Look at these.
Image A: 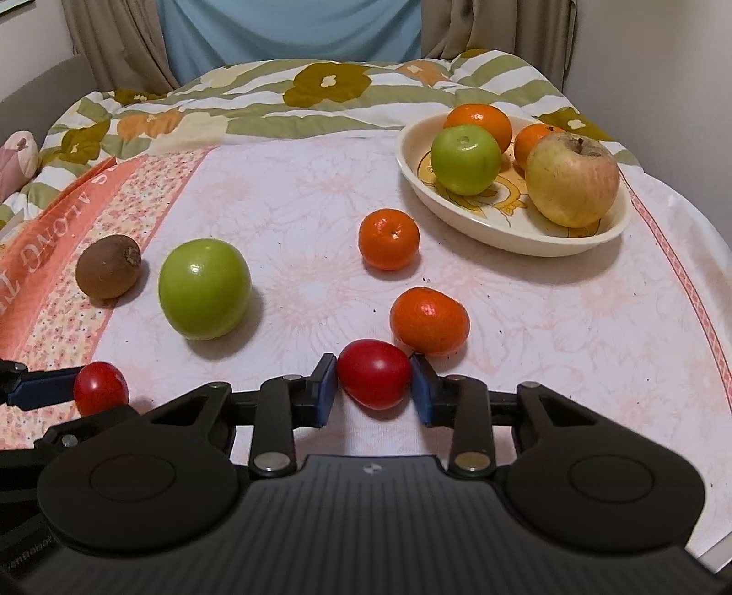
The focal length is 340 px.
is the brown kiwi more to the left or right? left
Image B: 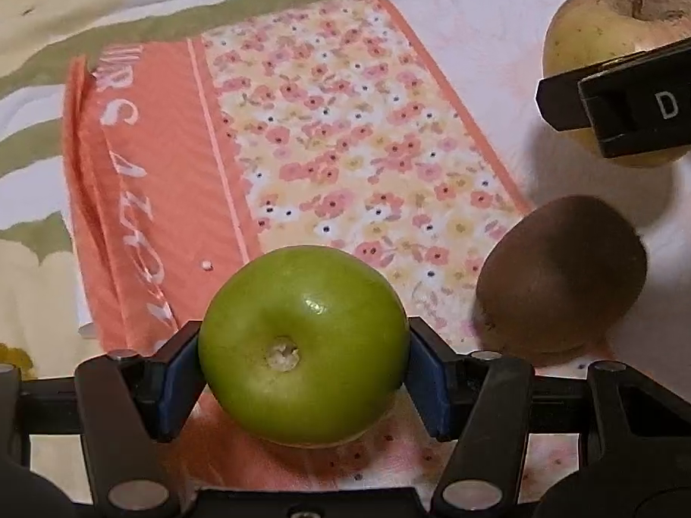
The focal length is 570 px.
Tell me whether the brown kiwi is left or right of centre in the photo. right
